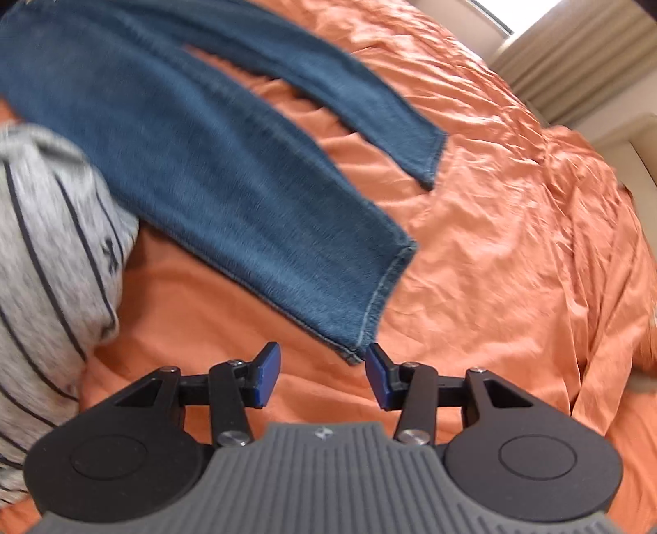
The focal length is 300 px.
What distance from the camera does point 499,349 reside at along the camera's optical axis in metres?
0.343

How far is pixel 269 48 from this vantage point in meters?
0.371

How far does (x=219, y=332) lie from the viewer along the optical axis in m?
0.230

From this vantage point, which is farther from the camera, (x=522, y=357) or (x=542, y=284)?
(x=542, y=284)

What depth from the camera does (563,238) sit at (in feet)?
1.822

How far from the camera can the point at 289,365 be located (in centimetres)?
24.5

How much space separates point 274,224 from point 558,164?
0.852 metres

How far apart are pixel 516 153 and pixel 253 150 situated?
643mm

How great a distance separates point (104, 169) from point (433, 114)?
52.4 cm

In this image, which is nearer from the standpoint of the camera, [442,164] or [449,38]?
[442,164]

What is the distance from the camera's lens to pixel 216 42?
328 millimetres

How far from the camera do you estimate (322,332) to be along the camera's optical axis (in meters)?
0.246

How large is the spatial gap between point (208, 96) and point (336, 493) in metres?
0.376

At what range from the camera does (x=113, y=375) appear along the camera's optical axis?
7.54 inches

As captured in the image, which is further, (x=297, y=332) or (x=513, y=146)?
(x=513, y=146)

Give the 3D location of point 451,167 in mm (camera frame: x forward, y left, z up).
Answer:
(438, -204, 174)

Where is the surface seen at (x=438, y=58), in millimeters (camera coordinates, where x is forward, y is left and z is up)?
(634, -311, 594)

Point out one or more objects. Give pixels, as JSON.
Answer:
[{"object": "grey striped garment", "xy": [49, 229]}]
